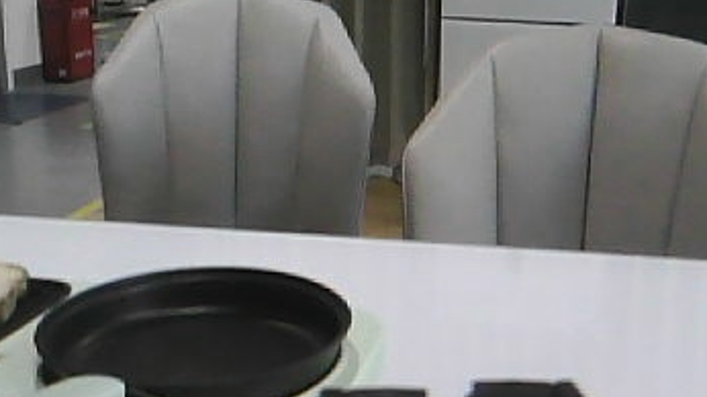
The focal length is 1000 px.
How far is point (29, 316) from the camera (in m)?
0.591
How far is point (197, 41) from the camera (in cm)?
182.3
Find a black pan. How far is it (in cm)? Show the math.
Pixel: (207, 342)
Edge pixels: (40, 350), (342, 337)
Size in pixels = sqrt((342 - 40)**2 + (350 - 337)**2) = 302 px
Actual size ~ 15.4 cm
Distance = focal length * actual size / size in pixels = 1000 * 15.4 / 302 = 51.0 cm
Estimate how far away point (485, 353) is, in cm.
70.7
